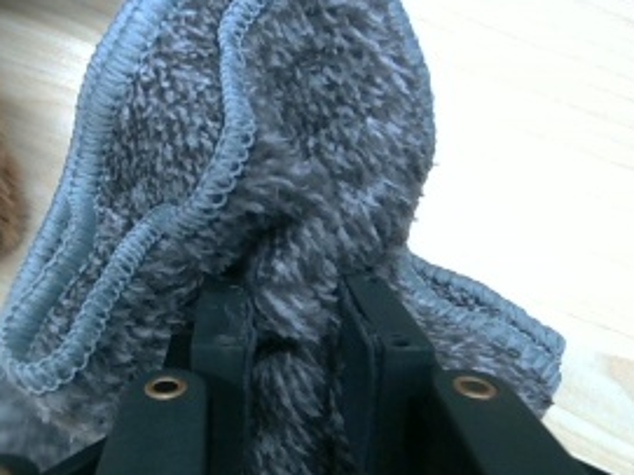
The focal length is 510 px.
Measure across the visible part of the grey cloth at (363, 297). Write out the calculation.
True size ≈ 12.1 cm
Edges: (63, 176), (557, 376)
Size in pixels = √((557 − 63)² + (376 − 176)²) = 533 px
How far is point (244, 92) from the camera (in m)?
0.093
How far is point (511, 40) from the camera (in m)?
0.197
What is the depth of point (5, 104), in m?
0.168
